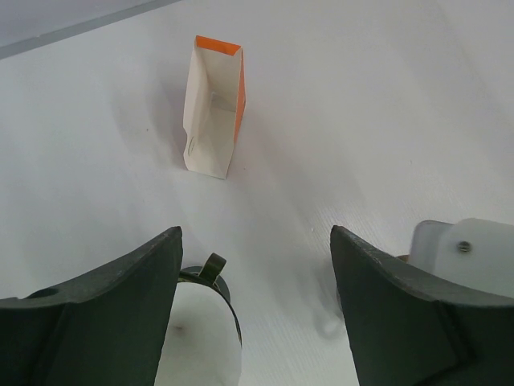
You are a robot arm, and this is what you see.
From the camera, how far is the orange-and-white carton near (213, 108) in cm? A rough figure will do. Format: JSON
=> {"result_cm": 46}
Lateral shift needed to align the end effector with the orange-and-white carton in cm? A rough figure will do. Format: JSON Use signs: + is right.
=> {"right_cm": -7}
